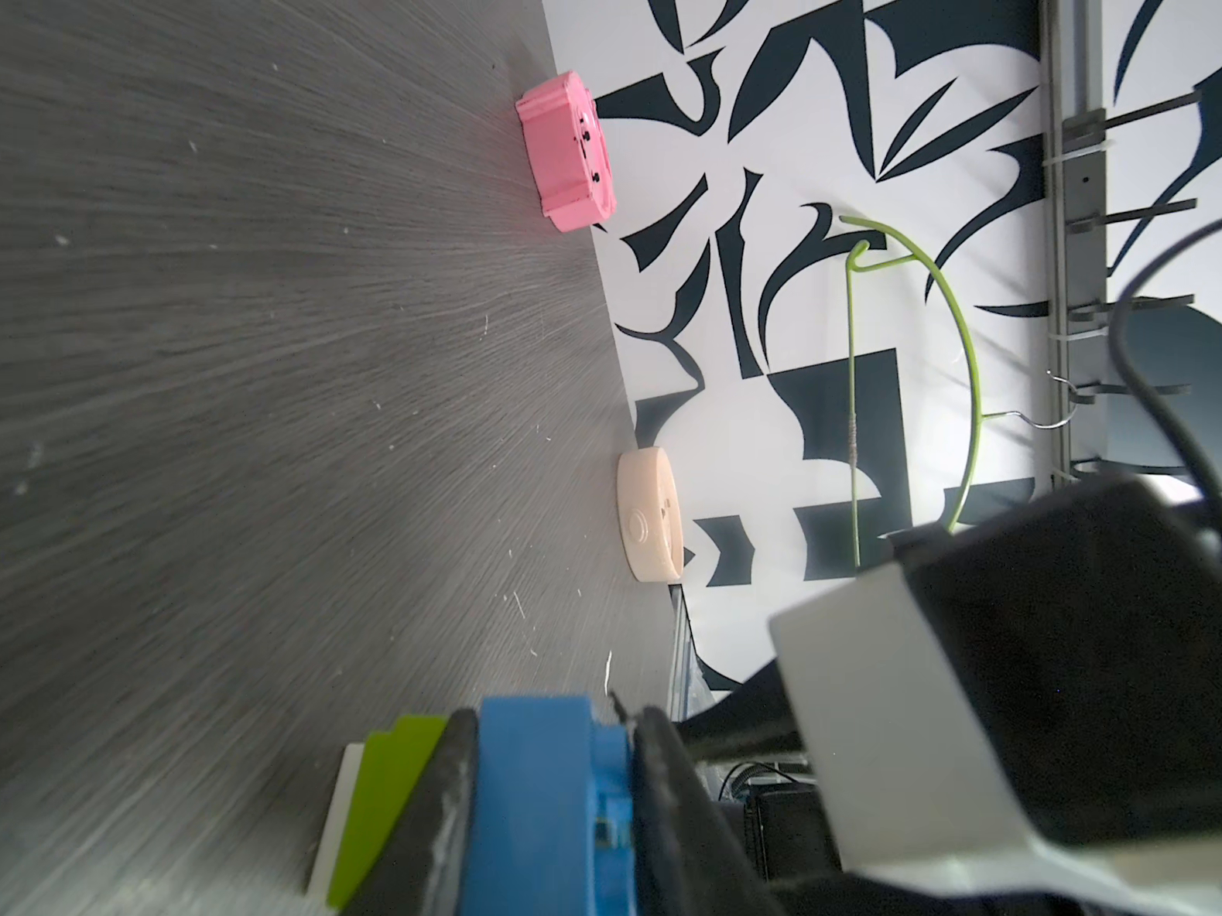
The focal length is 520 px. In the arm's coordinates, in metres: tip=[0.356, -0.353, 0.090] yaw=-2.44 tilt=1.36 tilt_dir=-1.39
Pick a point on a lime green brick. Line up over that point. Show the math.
Lime green brick: at (386, 794)
Where the gripper would land: (255, 749)
Error right in the picture ~ 0.014 m
Error up in the picture ~ -0.009 m
Picture right, in the arm's axes = (cos(yaw), sin(yaw)) = (cos(-2.44), sin(-2.44)) = (-0.764, -0.645)
Picture up, in the arm's axes = (-sin(yaw), cos(yaw)) = (0.645, -0.764)
Move = error right * picture right + error up * picture up = 0.014 * (-0.764, -0.645) + (-0.009) * (0.645, -0.764) = (-0.017, -0.002) m
New position = tip + move = (0.356, -0.353) + (-0.017, -0.002) = (0.339, -0.355) m
Distance to move = sqrt((-0.017)**2 + (-0.002)**2) = 0.017 m
Lined up already (within 0.02 m)? 0.017 < 0.02, so yes
